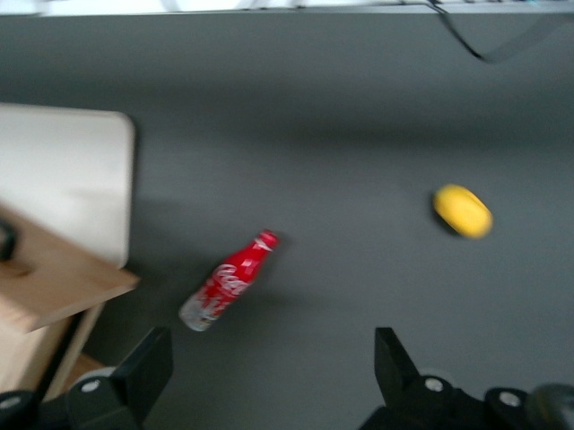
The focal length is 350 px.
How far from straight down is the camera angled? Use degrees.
about 7°

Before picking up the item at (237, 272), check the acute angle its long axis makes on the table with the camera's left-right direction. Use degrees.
about 47°

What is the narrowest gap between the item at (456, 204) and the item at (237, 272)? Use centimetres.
about 23.5cm

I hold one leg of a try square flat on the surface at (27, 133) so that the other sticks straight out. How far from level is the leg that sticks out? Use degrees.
about 90°

